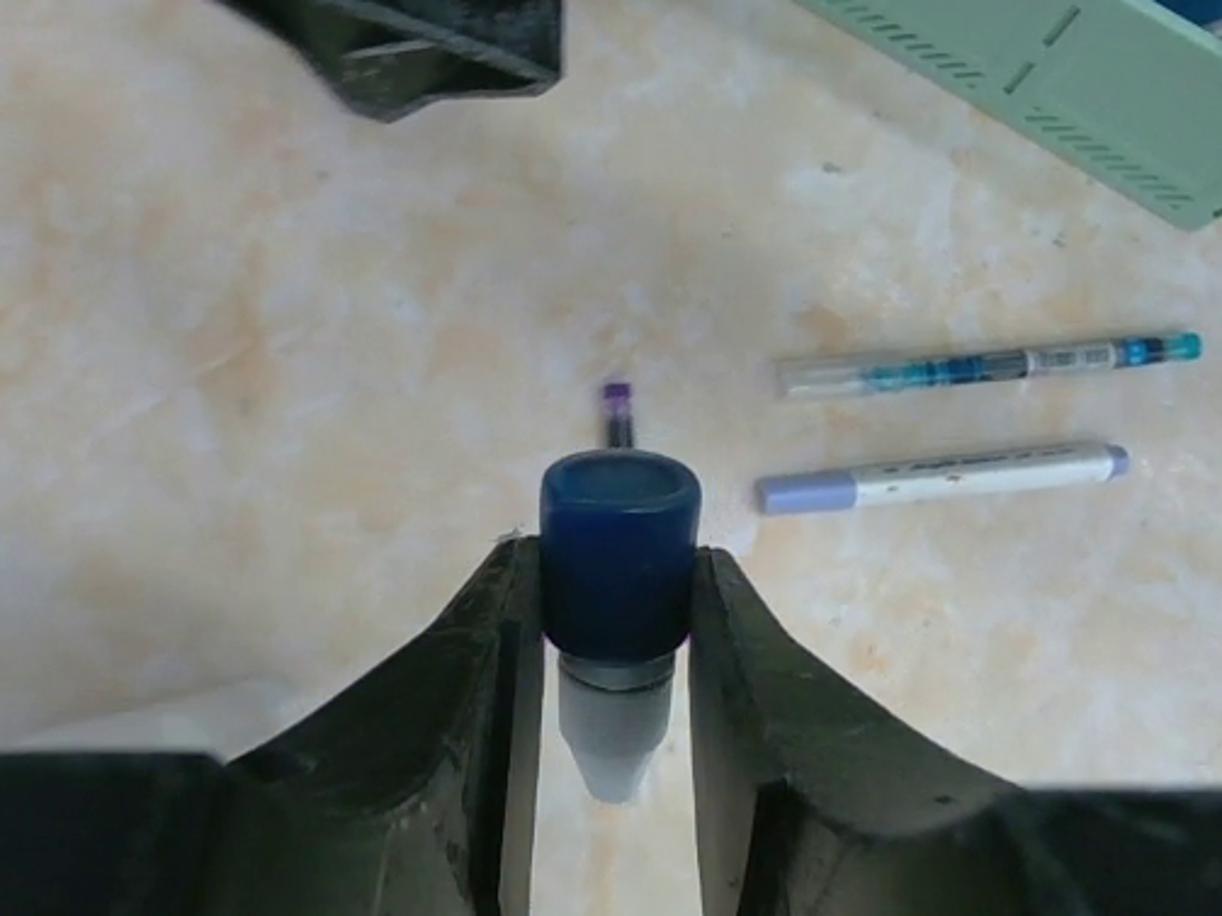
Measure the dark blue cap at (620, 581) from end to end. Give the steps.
Physical span ≈ 2.8 cm
Edges: (620, 450), (620, 662)
Span in the image = 662 - 450 = 212 px
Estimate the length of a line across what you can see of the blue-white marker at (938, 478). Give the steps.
Physical span ≈ 12.3 cm
Edges: (760, 497), (1127, 458)
Span in the image = sqrt((1127 - 760)^2 + (497 - 458)^2) = 369 px
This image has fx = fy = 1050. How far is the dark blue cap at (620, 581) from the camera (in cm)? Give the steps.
Distance from the camera = focal length * physical span / span in the image = 1050 * 2.8 / 212 = 13.9 cm
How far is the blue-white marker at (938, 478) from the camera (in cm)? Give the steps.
Distance from the camera = focal length * physical span / span in the image = 1050 * 12.3 / 369 = 35.0 cm
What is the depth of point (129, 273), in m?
0.376
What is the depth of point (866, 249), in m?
0.368
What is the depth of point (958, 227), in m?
0.368
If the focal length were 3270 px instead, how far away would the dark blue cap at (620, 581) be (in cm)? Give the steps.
Distance from the camera = focal length * physical span / span in the image = 3270 * 2.8 / 212 = 43.2 cm
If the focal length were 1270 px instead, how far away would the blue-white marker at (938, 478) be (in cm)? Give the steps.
Distance from the camera = focal length * physical span / span in the image = 1270 * 12.3 / 369 = 42.3 cm
